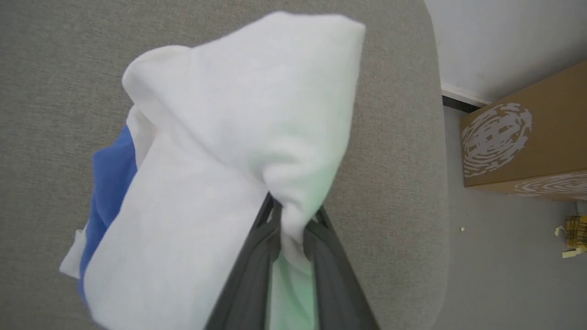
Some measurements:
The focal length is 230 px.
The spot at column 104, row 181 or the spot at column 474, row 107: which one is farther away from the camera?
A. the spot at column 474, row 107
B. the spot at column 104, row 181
A
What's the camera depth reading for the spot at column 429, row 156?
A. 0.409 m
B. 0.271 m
B
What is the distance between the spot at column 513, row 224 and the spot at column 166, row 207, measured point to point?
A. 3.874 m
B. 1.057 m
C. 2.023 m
B
